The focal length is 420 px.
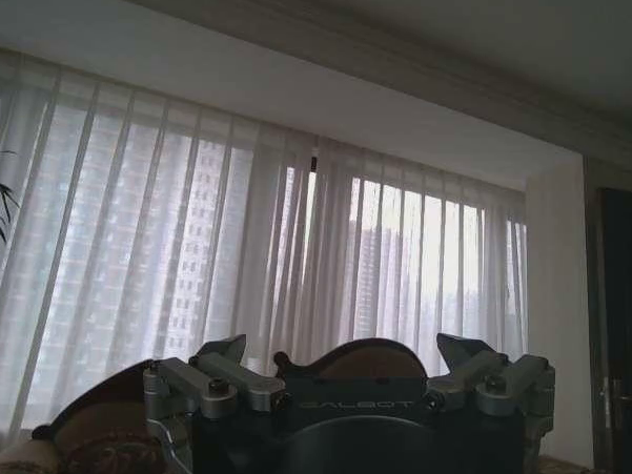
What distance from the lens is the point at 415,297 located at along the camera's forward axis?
2.863 metres

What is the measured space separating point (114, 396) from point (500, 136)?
7.409 feet

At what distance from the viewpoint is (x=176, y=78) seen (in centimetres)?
217.3

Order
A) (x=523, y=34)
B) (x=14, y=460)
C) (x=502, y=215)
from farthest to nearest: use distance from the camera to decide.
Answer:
(x=502, y=215)
(x=523, y=34)
(x=14, y=460)

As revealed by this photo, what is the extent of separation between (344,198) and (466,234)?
1028 millimetres

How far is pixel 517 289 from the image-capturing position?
126.50 inches

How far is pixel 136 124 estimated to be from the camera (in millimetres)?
2392

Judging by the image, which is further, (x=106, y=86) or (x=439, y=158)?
(x=439, y=158)

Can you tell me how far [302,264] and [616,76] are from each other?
194.1cm

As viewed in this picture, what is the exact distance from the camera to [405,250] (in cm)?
291.1

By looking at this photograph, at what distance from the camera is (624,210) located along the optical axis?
219.3 centimetres

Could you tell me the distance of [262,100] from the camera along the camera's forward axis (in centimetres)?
227.9

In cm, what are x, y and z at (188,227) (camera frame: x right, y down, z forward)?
(-72.8, -5.4, 239.0)

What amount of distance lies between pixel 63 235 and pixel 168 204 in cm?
54.9

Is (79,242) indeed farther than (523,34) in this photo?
Yes

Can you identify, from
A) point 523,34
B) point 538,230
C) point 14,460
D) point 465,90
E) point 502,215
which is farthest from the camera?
point 502,215

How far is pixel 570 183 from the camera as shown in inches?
95.41

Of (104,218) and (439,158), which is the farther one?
(439,158)

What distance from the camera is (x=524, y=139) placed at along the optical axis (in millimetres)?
2290

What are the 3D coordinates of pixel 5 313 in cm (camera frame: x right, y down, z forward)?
(-150.1, 37.2, 200.5)

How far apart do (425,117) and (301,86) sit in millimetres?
675

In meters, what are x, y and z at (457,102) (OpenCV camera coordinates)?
(0.721, -0.683, 2.106)

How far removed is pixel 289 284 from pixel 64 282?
1.204 m
